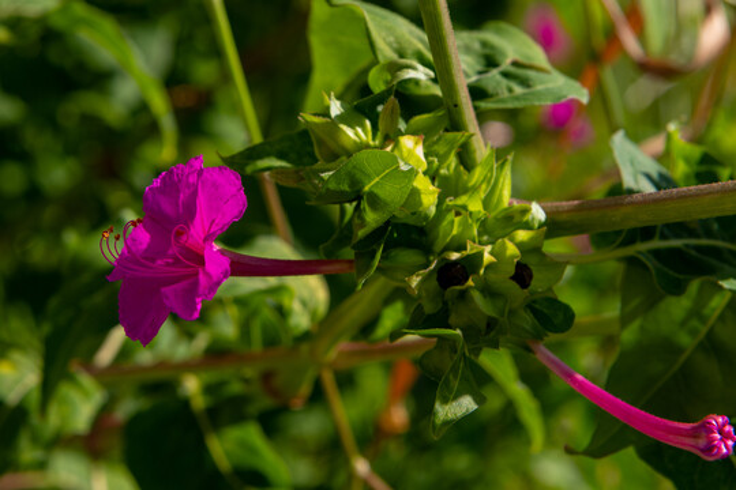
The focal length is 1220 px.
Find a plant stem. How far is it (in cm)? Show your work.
Location: (261, 362)
Opposite edges: (32, 383), (432, 342)
Apparent span = √((432 - 32)² + (383 - 342)²) = 402 px
Actual span ≈ 10.1 cm
Distance = focal length · actual span / apparent span = 1220 · 10.1 / 402 = 30.7 cm
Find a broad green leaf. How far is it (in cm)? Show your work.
Location: (673, 364)
Opposite edges: (599, 456), (731, 293)
Apparent span = √((731 - 599)² + (456 - 293)²) = 210 px
Actual span ≈ 4.5 cm
Distance = focal length · actual span / apparent span = 1220 · 4.5 / 210 = 26.1 cm
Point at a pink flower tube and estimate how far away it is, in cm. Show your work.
Location: (187, 249)
Opposite edges: (108, 279), (350, 260)
Apparent span = √((350 - 108)² + (279 - 260)²) = 243 px
Actual span ≈ 4.5 cm
Distance = focal length · actual span / apparent span = 1220 · 4.5 / 243 = 22.6 cm
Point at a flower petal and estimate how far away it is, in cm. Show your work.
Location: (218, 202)
Opposite edges: (205, 242), (229, 169)
Apparent span = √((229 - 205)² + (242 - 169)²) = 77 px
Actual span ≈ 1.4 cm
Distance = focal length · actual span / apparent span = 1220 · 1.4 / 77 = 22.2 cm
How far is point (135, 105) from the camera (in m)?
0.443
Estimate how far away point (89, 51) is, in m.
0.425
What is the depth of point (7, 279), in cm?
41.6
